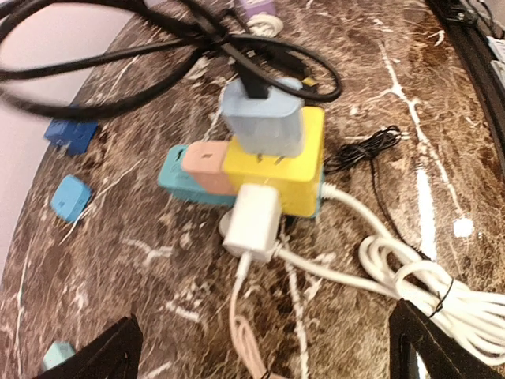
**Question:** Which of the teal plug at (177,181) or the yellow cube socket at (295,177) could be slid right, as the camera sees it, without getting any closer to the other?
**Answer:** the yellow cube socket

**Question:** If the aim is to nudge the teal plug at (177,181) so it ends up nearer the yellow cube socket at (295,177), should the gripper contact the teal plug at (177,181) on its right or left side from the camera's perspective?
**Answer:** left

